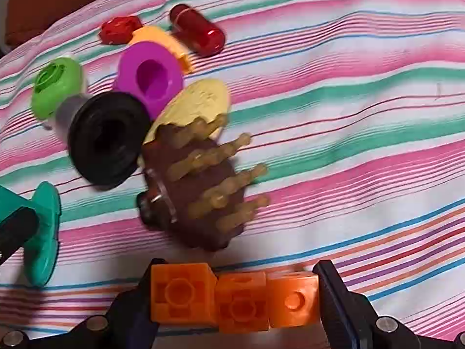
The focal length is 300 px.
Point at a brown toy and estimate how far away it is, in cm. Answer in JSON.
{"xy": [195, 195], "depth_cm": 11.9}
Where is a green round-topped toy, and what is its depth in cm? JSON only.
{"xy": [60, 81], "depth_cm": 20.0}
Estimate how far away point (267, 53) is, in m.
0.21
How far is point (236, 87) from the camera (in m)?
0.20
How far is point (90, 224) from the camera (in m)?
0.17
